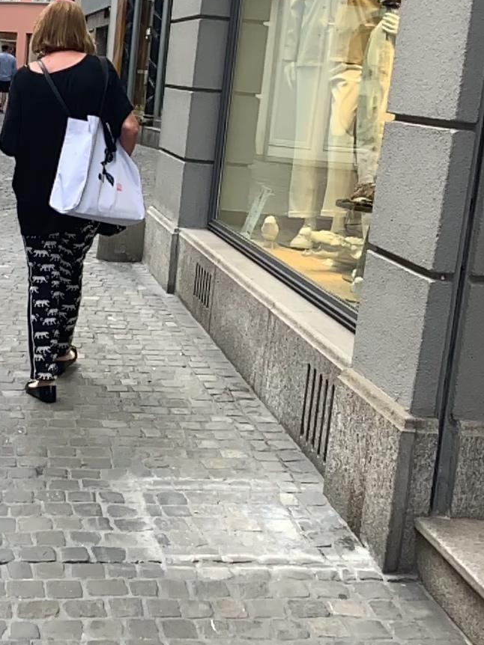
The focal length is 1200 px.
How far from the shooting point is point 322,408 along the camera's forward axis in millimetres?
4092

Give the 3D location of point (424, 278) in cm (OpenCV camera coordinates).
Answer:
(50, -12, 337)

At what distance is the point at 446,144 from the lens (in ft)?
10.6

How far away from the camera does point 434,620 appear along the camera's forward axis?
3.13m

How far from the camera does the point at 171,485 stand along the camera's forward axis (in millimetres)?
3851

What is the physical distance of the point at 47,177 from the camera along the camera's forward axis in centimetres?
442

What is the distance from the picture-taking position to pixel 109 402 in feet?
15.3

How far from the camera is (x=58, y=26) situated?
4.45m

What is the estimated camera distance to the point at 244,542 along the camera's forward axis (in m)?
3.48

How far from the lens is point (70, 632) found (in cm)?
286
